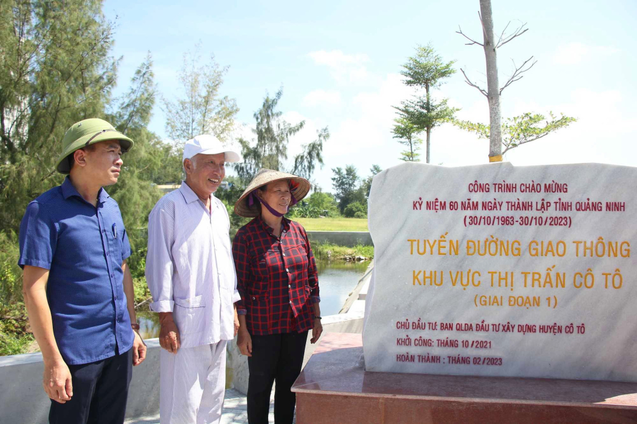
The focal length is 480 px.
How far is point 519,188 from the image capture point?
2359 mm

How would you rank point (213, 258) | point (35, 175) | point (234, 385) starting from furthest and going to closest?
point (35, 175) → point (234, 385) → point (213, 258)

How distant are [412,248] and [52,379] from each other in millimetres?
1636

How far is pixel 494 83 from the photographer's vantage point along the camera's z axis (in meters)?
4.58

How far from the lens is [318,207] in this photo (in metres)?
41.1

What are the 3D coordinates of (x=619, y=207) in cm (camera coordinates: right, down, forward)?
(147, -2, 232)

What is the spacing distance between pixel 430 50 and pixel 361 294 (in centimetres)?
1923

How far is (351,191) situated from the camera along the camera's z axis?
50.1 meters

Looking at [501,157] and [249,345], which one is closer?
[249,345]

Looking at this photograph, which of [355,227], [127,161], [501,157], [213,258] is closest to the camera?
[213,258]

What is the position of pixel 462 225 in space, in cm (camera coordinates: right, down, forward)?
(72, 7, 238)

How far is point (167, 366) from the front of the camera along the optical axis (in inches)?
85.1

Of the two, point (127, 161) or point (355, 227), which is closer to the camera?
point (127, 161)

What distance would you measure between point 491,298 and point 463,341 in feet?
0.83

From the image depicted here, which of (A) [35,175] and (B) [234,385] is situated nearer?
(B) [234,385]

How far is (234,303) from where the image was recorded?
8.06ft

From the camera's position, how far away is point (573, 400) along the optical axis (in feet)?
6.75

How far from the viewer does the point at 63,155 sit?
191cm

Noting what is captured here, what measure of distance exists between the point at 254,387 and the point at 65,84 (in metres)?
8.13

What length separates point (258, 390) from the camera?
2443 millimetres

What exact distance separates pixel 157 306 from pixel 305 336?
856 millimetres

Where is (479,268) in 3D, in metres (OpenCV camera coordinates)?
(0.80, 0.28, 2.37)

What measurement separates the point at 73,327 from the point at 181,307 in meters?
0.46
